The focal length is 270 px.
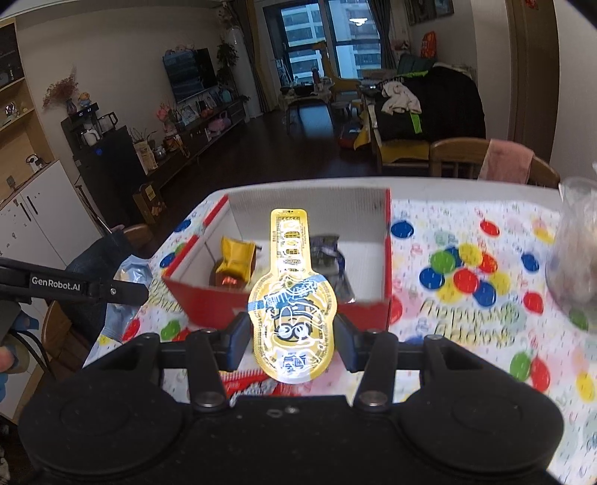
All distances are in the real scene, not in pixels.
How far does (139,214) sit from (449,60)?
10.699ft

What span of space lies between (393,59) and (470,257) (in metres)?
4.737

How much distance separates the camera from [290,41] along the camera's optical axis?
155.51 inches

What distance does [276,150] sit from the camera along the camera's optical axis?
2969mm

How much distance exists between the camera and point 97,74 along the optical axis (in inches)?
69.58

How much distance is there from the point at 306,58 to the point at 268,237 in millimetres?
4931

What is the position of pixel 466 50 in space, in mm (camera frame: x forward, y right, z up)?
(1393, 1349, 1570)

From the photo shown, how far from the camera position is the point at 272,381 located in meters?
0.296

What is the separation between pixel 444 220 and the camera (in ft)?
1.563

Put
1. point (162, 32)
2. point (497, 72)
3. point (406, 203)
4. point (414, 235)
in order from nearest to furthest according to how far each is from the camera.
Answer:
1. point (414, 235)
2. point (406, 203)
3. point (497, 72)
4. point (162, 32)

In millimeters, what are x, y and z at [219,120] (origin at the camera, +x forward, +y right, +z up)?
(3543, -1039, 1888)

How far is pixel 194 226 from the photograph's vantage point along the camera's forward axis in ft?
2.092

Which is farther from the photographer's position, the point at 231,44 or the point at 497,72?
the point at 231,44

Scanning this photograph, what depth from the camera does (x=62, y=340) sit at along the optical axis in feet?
1.565

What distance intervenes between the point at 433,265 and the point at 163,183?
107.26 inches

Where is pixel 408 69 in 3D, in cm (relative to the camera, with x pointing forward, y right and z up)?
(281.5, 150.7, 239.9)

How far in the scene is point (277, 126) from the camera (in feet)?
12.203

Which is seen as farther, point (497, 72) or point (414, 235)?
point (497, 72)

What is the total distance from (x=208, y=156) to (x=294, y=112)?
5.581 feet

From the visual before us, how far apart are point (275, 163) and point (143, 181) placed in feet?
4.274

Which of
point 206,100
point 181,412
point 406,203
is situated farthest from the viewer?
point 206,100

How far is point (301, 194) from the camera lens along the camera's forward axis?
450mm

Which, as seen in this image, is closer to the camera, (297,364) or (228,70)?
(297,364)
